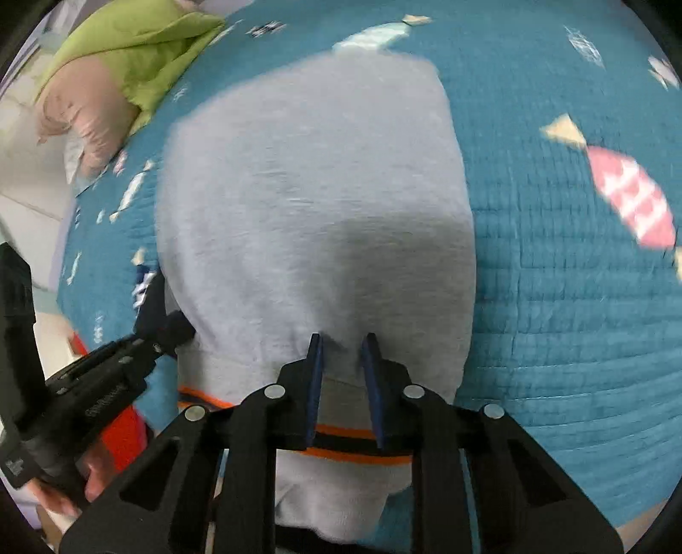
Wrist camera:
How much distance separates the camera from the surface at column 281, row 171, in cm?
17.5 centimeters
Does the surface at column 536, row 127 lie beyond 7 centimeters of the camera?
Yes
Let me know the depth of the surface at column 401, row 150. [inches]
6.0 inches
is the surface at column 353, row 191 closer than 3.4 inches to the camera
No
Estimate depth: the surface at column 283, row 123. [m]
0.188 meters
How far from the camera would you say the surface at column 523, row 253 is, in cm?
11.8 centimeters
